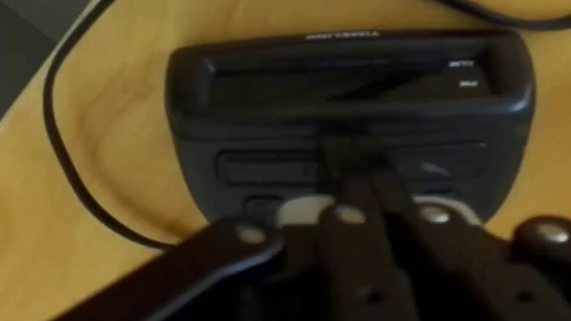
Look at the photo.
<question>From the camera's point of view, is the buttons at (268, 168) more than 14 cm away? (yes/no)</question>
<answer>Yes.</answer>
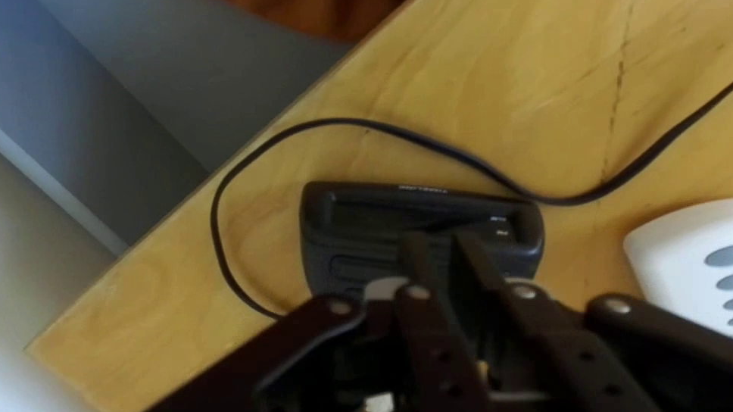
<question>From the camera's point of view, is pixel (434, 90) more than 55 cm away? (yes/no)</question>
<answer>No.</answer>
